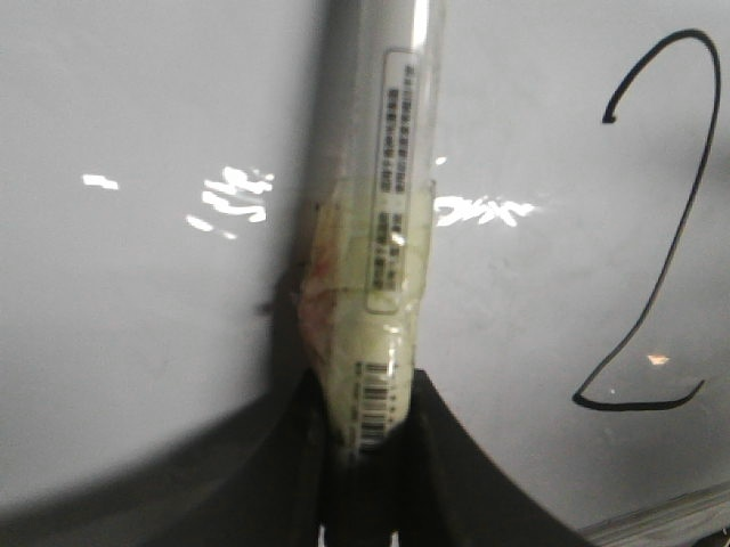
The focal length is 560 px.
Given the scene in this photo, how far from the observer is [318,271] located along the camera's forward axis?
0.327ft

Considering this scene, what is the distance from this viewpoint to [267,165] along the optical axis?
0.348 feet

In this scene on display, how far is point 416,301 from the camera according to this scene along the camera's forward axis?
0.096 meters

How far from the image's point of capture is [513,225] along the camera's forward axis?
0.459ft

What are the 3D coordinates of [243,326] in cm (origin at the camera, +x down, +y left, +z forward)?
(1.5, 2.4, 11.2)

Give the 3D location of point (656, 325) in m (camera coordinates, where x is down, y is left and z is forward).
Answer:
(0.024, -0.093, 0.181)

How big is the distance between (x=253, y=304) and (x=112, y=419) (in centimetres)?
3.3

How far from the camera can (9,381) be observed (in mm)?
95

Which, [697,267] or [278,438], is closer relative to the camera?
[278,438]

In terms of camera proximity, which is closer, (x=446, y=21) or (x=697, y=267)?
(x=446, y=21)

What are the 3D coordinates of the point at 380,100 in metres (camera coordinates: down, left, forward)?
(-0.024, -0.002, 0.091)

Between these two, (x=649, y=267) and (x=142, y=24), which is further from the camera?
(x=649, y=267)

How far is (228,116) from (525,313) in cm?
9.2

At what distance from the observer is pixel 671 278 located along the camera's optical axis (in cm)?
17.8

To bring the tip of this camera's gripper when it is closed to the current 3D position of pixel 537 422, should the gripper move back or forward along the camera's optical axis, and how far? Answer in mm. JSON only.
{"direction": "forward", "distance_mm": 47}

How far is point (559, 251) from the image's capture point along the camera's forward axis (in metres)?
0.150

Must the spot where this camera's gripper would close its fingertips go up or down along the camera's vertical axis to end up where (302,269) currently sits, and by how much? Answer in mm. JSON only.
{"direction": "up", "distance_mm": 29}

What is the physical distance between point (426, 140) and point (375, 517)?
6.3cm

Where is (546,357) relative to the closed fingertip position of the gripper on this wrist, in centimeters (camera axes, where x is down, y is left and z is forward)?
(-0.3, -5.1, 4.2)

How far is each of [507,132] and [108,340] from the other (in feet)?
0.312

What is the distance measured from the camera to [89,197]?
0.307 ft

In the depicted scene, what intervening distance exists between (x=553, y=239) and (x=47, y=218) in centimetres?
11.5

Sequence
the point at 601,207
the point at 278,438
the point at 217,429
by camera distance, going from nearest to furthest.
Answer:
the point at 278,438
the point at 217,429
the point at 601,207

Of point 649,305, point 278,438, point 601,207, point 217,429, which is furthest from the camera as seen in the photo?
point 649,305

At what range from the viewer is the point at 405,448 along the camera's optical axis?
3.64 inches

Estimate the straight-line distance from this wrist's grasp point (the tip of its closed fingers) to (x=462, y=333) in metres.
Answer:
0.037
